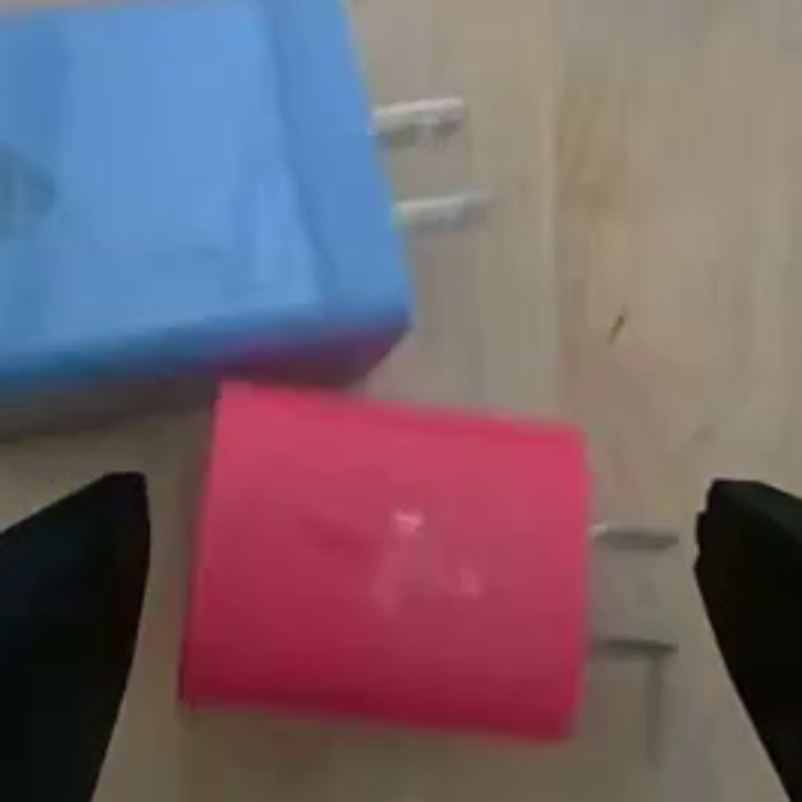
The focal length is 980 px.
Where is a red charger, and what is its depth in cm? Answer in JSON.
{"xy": [388, 560], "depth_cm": 9.3}
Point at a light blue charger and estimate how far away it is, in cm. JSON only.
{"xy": [133, 196], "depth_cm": 10.4}
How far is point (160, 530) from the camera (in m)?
0.124
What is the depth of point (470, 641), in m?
0.093
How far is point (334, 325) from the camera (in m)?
0.105
